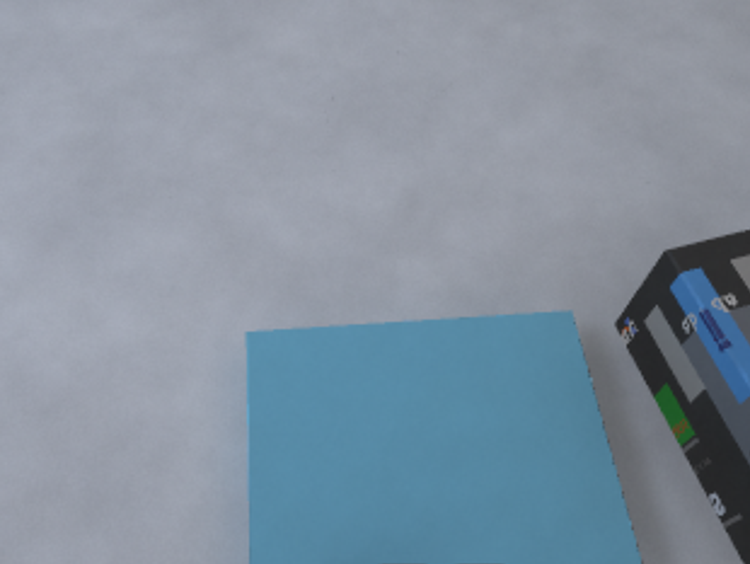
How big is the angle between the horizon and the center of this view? 57°
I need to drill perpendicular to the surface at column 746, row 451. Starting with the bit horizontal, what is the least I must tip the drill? 0°
